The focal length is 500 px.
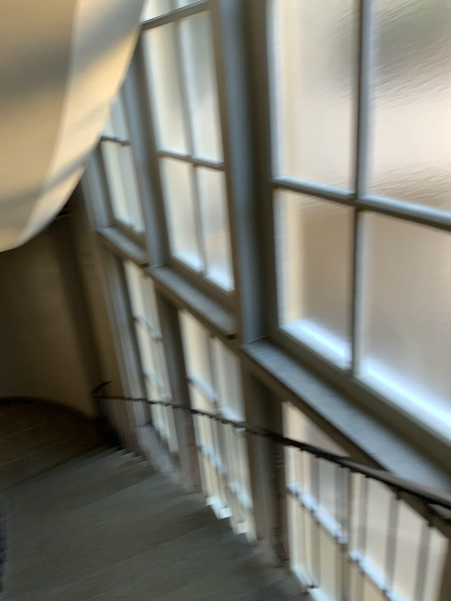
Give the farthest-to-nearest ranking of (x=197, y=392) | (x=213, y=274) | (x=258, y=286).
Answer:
(x=197, y=392)
(x=213, y=274)
(x=258, y=286)

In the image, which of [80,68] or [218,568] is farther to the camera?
[218,568]

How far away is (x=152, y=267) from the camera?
4.14 metres

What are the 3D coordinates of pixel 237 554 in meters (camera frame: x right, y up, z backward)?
(0.08, -1.60, -3.06)

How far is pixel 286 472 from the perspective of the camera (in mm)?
3365

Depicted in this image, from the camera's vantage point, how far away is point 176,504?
4.20m

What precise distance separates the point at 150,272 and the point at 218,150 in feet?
5.20

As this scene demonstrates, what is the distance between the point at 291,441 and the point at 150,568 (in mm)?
1192

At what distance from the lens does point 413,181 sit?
74.8 inches

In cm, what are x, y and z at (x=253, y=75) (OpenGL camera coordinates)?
(15, 109, -247)

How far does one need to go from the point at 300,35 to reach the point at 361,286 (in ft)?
3.91

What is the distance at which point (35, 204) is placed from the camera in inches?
166

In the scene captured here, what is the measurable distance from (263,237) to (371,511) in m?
1.57

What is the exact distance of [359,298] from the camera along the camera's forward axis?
218cm

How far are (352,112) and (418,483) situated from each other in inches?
57.1

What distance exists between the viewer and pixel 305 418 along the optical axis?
262cm

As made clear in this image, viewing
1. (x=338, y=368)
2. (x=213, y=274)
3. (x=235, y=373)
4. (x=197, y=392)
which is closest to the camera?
(x=338, y=368)

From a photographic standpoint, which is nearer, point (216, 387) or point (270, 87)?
point (270, 87)

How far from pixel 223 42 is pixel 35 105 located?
1.09 metres

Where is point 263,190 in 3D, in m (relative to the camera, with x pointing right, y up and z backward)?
(0.20, 0.55, -2.62)

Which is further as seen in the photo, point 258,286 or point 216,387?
point 216,387

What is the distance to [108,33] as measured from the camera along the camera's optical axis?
7.82 ft

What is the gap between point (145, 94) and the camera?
379 cm
